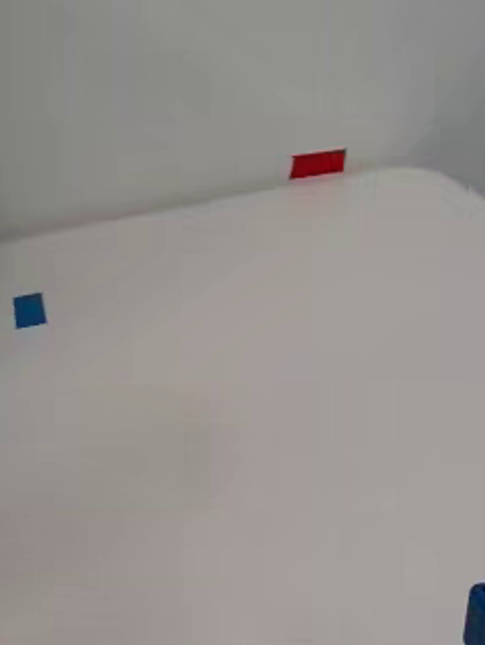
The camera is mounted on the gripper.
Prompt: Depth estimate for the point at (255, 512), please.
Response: 34.6 cm

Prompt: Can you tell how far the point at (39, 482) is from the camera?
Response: 36.3 cm

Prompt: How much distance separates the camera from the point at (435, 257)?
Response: 52.9 cm

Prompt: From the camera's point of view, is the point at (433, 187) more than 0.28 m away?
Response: yep

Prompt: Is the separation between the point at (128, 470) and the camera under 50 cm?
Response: yep

